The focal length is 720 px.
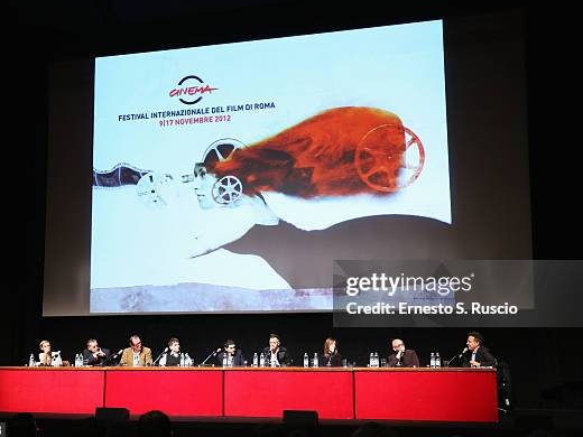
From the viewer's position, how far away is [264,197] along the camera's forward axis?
25.6ft

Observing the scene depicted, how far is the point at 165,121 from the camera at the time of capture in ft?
26.6

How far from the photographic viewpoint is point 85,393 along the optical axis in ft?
22.5

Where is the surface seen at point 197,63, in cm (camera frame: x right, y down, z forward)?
(-106, -176, 811)

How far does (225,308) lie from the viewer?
7.77m

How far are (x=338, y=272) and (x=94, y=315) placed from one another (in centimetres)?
283

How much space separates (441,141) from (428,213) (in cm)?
75

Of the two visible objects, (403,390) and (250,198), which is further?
(250,198)

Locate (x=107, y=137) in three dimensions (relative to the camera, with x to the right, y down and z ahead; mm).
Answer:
(-2148, -947, 8285)

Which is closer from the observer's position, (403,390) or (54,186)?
(403,390)

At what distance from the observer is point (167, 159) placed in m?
8.04

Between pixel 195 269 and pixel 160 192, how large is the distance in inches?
38.1

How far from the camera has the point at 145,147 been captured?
8103 mm

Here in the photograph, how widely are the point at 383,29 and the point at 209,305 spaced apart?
3507 mm

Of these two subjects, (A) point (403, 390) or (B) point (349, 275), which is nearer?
(A) point (403, 390)

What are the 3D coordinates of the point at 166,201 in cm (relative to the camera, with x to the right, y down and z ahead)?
(-140, -20, 801)

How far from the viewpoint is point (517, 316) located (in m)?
7.42

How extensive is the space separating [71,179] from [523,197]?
200 inches

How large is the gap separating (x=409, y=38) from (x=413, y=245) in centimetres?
218

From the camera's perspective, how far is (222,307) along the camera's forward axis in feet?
25.5

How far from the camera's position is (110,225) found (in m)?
8.17
